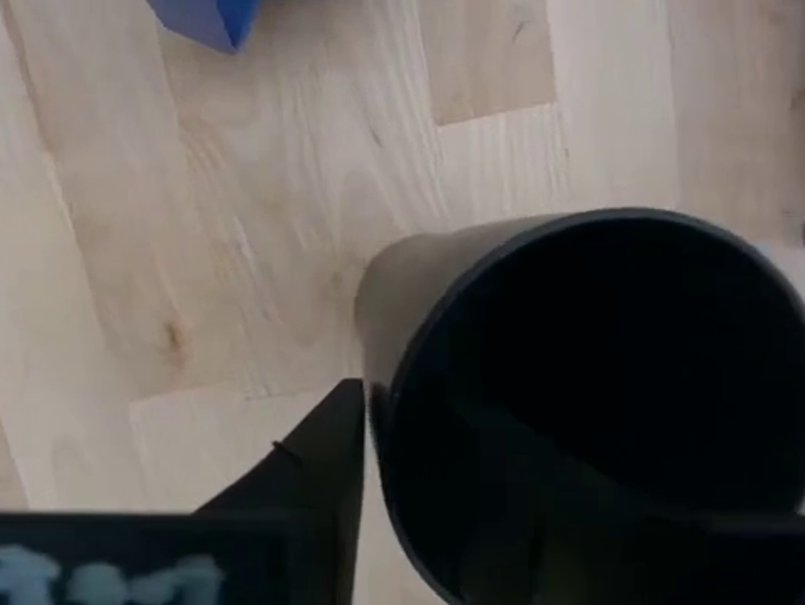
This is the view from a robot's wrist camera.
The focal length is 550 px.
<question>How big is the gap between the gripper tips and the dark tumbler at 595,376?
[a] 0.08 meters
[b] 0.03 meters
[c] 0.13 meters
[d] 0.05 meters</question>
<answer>[d] 0.05 meters</answer>
